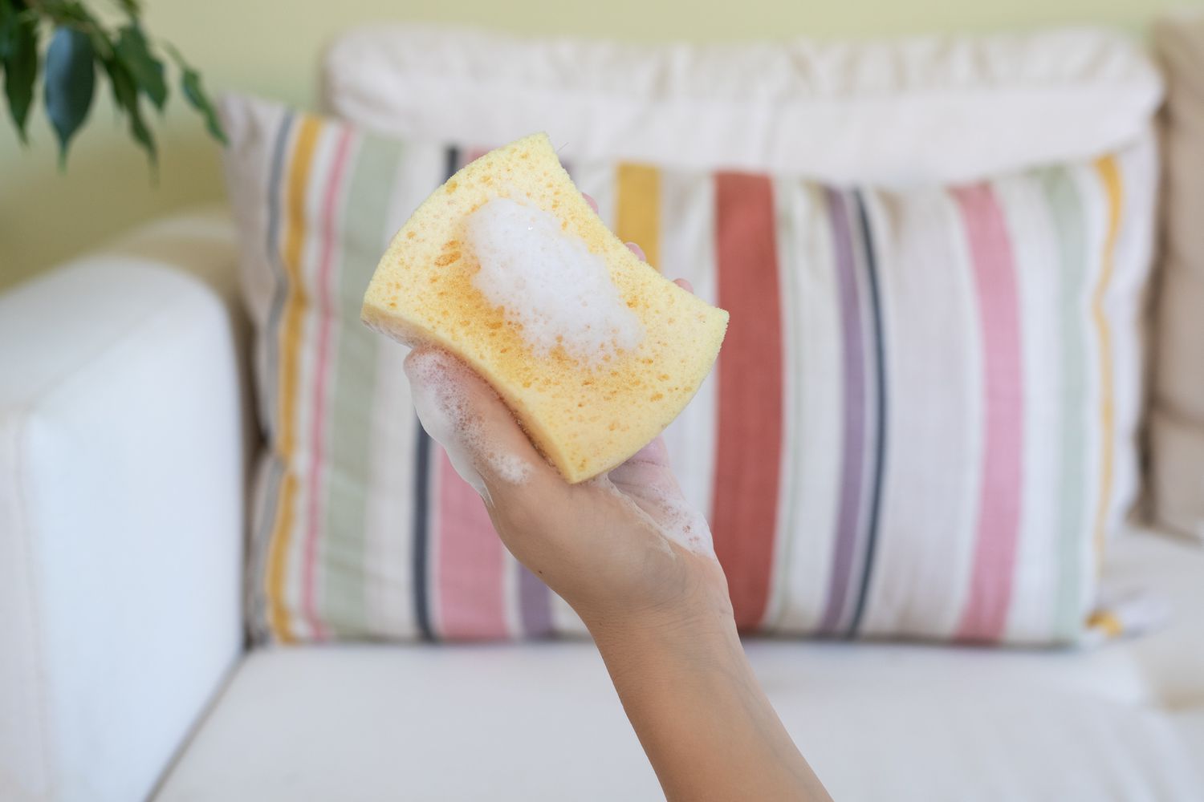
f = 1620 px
Tell me how far into the scene the striped throw pillow at (801, 429) sits, measured from the camera. (in centimeters) Leave out the unit.
=> 91.8
Roughly how far is the white pillow at (758, 98) from the striped throw pillow at (801, 429) in the actual scene in centimeters? Leave out the unit.
=> 26.8
Need depth of the white pillow at (758, 98) from the camera. (in centimeters) Leave out the unit.
=> 107.5
Tell me the actual length of the striped throw pillow at (801, 429). (in centimeters) Leave out the unit.
=> 50.0
